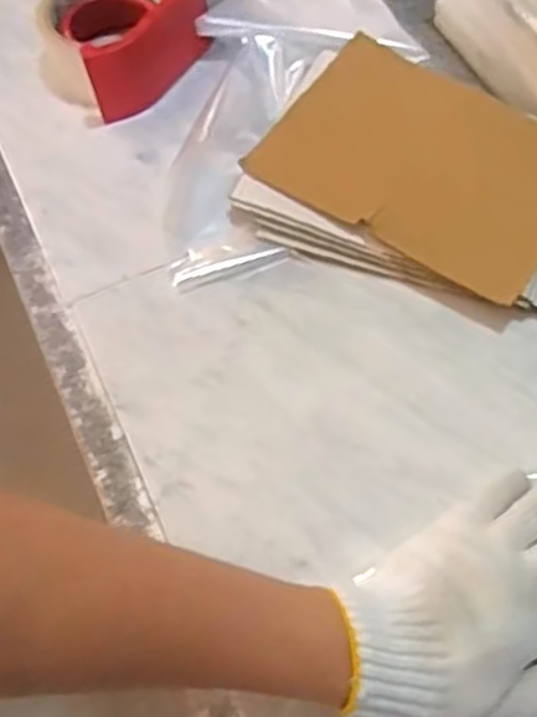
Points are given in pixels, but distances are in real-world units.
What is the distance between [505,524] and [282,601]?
0.433ft

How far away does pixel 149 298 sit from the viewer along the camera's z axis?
1.748 feet

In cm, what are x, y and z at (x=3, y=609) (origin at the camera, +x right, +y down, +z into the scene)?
(-9.1, 8.8, 30.0)

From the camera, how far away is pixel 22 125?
621mm

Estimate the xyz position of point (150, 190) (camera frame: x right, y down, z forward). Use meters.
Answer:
(-0.076, -0.110, 0.567)

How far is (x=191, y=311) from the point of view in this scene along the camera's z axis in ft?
1.714

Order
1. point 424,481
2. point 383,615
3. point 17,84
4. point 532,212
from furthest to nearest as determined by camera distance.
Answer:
point 17,84 > point 532,212 > point 424,481 > point 383,615

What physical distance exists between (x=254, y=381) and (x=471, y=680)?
8.31 inches

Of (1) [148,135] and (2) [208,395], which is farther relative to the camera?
(1) [148,135]

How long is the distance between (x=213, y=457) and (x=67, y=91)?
0.317m

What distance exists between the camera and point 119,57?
57.9cm

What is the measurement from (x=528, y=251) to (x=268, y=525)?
258 millimetres

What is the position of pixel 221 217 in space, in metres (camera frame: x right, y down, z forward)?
(-0.029, -0.091, 0.551)

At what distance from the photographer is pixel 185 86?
0.624m

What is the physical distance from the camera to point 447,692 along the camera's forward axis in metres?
0.361

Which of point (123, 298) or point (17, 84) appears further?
point (17, 84)

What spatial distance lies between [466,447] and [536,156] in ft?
0.746

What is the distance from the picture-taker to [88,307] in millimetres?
539

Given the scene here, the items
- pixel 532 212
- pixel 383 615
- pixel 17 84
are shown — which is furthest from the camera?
pixel 17 84

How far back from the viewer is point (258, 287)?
535 mm

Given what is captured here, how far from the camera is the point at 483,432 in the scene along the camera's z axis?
1.525 feet

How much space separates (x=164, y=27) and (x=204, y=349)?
24.3 centimetres
